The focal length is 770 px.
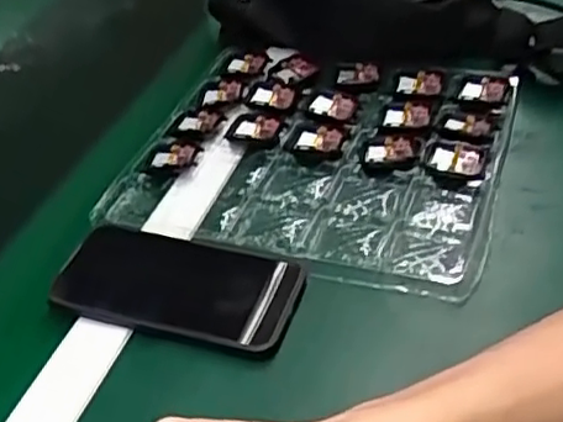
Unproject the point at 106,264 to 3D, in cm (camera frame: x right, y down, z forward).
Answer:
(-12.0, 3.7, 52.6)

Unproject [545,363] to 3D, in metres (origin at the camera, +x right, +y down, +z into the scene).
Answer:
(0.131, 0.076, 0.379)

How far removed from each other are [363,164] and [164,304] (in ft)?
0.646

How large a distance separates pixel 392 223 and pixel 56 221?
1.056ft

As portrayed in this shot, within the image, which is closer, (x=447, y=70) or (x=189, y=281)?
(x=189, y=281)

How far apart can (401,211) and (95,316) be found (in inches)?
8.84

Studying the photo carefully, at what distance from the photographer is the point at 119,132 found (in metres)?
0.804

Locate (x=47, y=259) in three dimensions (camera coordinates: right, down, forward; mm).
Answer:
(-208, 43, 682)

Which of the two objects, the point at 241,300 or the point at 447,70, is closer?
the point at 241,300

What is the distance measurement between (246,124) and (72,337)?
23.5 cm

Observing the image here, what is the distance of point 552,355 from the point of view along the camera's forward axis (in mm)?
382

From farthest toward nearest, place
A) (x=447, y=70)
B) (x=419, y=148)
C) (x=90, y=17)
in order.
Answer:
(x=90, y=17), (x=447, y=70), (x=419, y=148)

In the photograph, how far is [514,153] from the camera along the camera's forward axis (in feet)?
1.965

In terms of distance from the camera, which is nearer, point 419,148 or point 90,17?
point 419,148

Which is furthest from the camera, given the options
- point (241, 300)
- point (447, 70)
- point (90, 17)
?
point (90, 17)

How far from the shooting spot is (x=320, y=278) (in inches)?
20.26

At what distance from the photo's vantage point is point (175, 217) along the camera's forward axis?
56.0 cm

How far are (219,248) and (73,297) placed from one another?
0.102m

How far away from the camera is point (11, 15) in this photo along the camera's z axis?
1.056m

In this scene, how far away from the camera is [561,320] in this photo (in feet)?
1.346

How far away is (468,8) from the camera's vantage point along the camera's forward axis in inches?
26.12

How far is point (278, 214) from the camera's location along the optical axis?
1.860 feet

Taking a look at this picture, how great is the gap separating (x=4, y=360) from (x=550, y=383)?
44.0 cm
